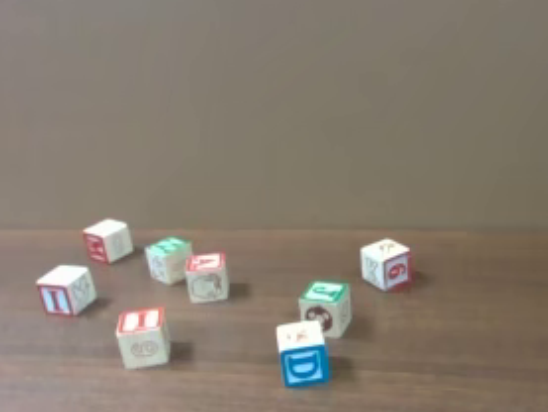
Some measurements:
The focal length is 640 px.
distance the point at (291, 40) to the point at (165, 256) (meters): 0.222
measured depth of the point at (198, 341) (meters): 0.485
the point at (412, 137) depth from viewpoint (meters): 0.592
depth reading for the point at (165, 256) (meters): 0.571
